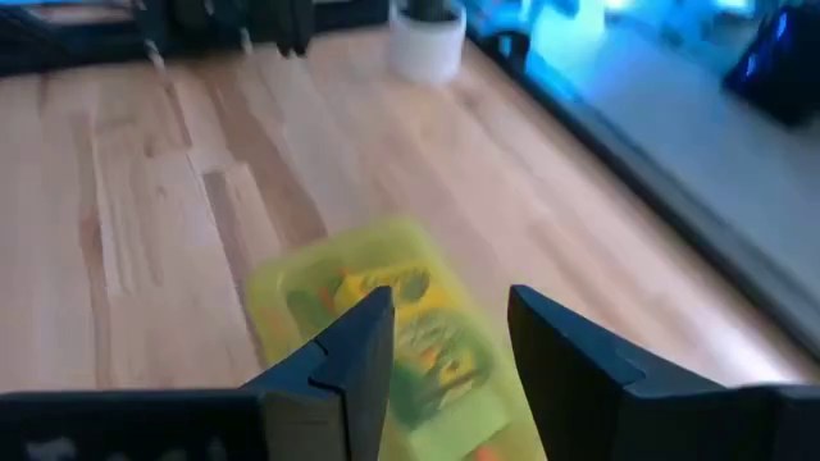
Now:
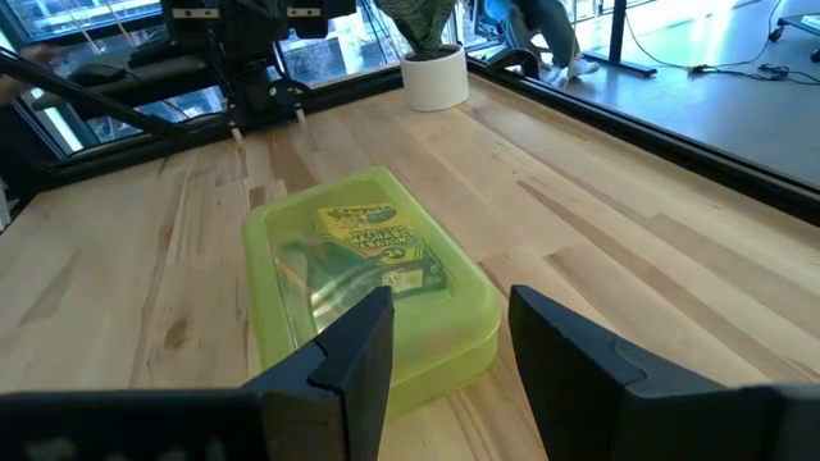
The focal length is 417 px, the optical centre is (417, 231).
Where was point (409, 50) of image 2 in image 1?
[402, 0]
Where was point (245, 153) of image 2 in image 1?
[177, 98]
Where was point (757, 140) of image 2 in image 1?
[646, 104]
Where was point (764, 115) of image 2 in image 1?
[655, 80]
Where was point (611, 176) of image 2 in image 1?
[614, 234]
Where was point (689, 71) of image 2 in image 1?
[606, 15]
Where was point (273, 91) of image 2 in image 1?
[209, 3]
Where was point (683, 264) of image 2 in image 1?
[680, 361]
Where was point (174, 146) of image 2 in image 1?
[55, 59]
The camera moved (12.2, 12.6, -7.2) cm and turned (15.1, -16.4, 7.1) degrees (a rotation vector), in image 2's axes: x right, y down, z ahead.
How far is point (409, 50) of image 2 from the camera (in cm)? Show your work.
Same point in image 1: (402, 0)
Lens distortion: small
With the camera's turn undone = (402, 0) rotated by (-15.1, 16.4, -7.1) degrees = (499, 121)
Disparity in x = 499 - 409 = 90 px
Pixels from centre = 499 - 417 = 82 px
Depth = (focal length * move right - pixels from centre * move ahead) / disparity = (417 * 12.2 - 82 * (-7.2)) / 90 = (5087.4 - (-590.4)) / 90 = 5677.8 / 90 = 63.1 cm
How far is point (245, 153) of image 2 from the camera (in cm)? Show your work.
Same point in image 1: (177, 98)
Lens distortion: small
With the camera's turn undone = (177, 98) rotated by (-15.1, 16.4, -7.1) degrees = (317, 240)
Disparity in y = 240 - 153 = 87 px
Pixels from centre = 240 - 231 = 9 px
Depth = (focal length * move down - pixels from centre * move ahead) / disparity = (417 * 12.6 - 9 * (-7.2)) / 87 = (5254.2 - (-64.8)) / 87 = 5319 / 87 = 61.1 cm
